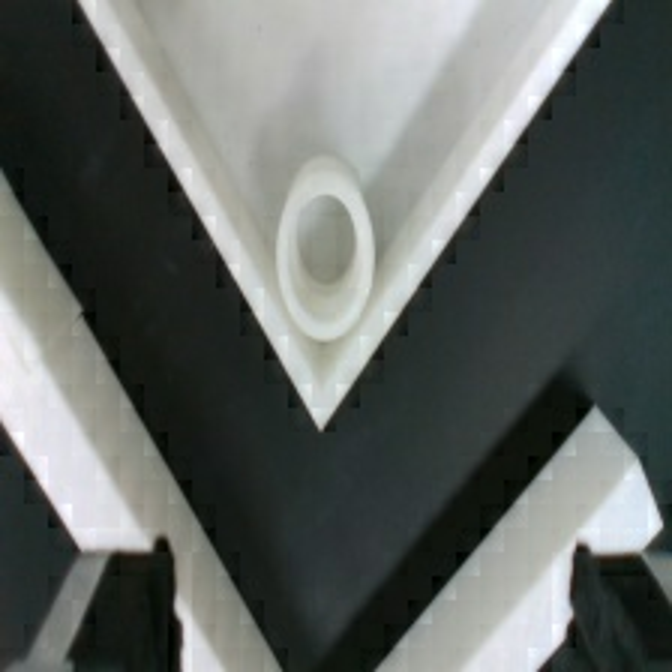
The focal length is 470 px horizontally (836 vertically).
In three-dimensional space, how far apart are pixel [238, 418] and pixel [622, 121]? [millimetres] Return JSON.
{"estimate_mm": 162}

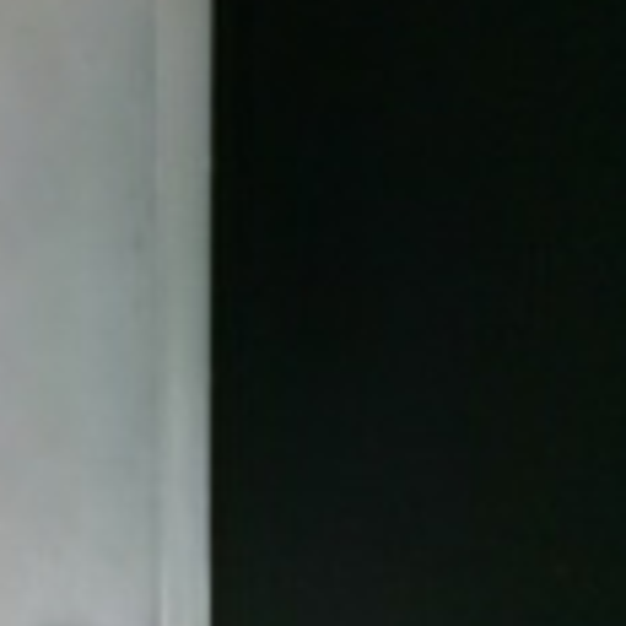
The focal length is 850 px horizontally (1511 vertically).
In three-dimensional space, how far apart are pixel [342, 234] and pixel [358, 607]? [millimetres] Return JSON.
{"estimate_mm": 41}

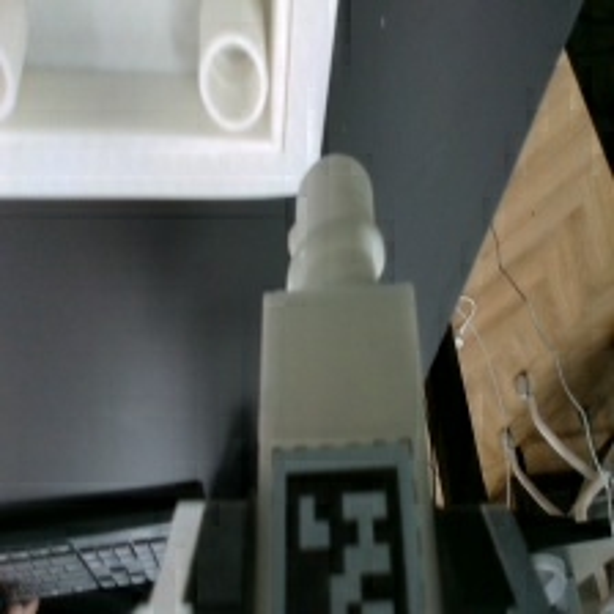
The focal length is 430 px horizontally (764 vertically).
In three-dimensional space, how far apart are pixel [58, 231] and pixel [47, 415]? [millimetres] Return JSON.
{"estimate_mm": 151}

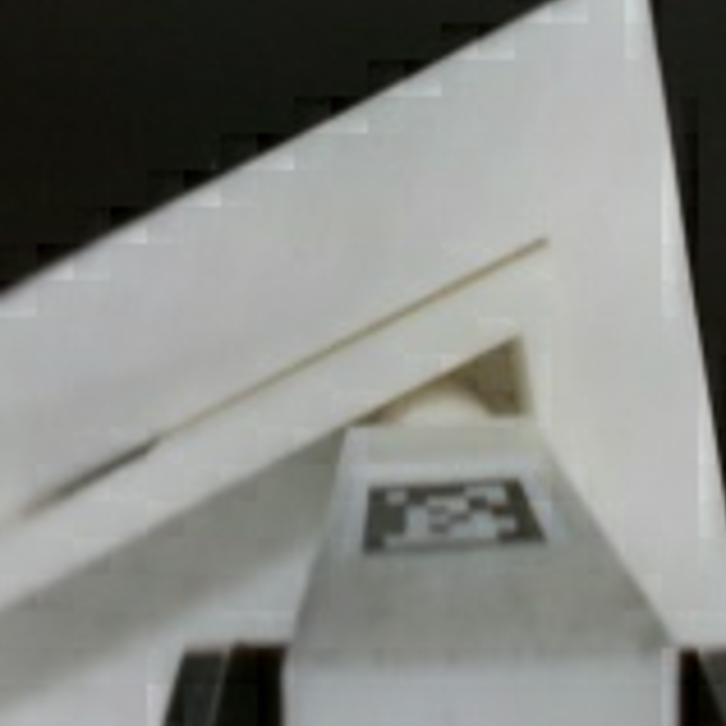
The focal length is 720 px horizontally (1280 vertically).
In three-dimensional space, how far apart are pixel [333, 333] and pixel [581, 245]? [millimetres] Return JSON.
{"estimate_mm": 41}

